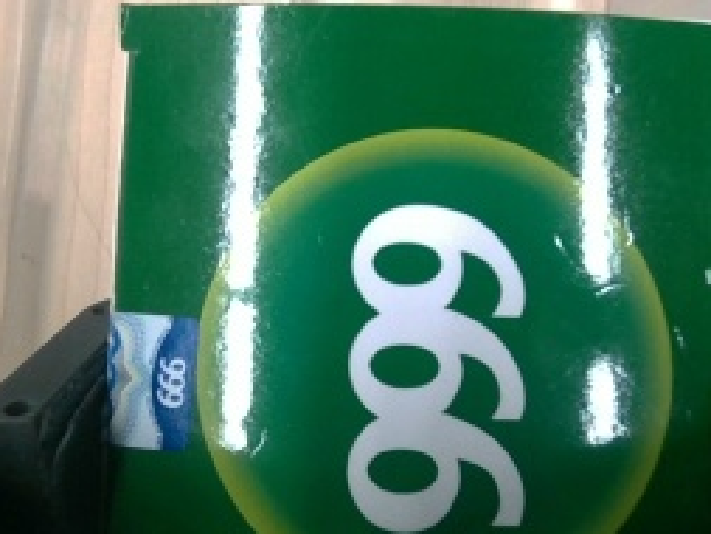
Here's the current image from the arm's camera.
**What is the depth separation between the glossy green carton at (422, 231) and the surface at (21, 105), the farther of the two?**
12.5cm

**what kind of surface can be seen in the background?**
it's a light brown surface that looks like wood, with visible grain.

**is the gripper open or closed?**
can't tell, only one dark part shows at the edge

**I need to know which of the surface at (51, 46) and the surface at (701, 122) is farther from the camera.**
the surface at (51, 46)

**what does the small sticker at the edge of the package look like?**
it's blue and white with a wavy, lacy pattern and a small number printed in white.

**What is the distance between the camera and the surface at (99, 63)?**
19.0cm

